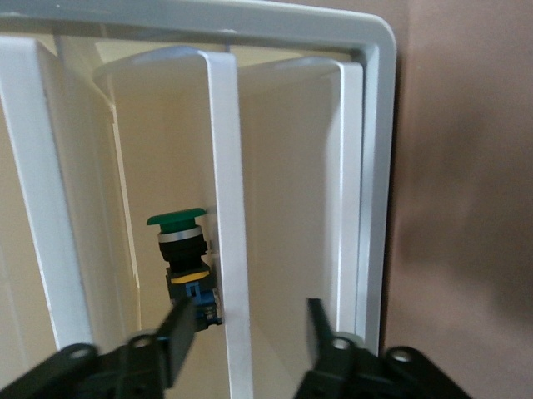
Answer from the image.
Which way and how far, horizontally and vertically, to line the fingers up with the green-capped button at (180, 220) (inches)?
left 1.8, then up 1.9

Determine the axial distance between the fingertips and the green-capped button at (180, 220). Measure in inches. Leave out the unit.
1.8

